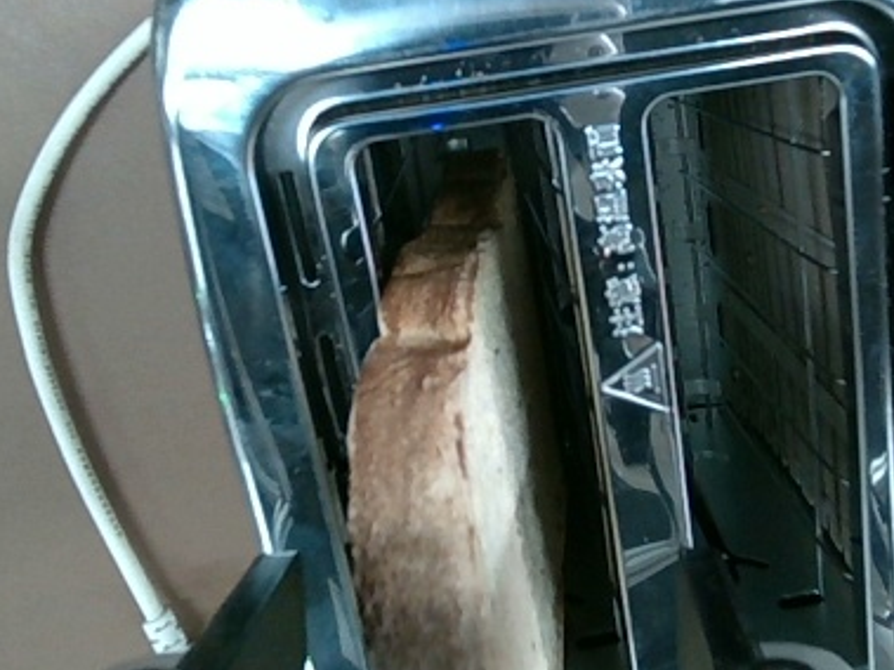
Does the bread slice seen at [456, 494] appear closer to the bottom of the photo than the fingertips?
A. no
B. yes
A
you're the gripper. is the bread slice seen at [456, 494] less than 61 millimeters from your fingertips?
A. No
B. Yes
B
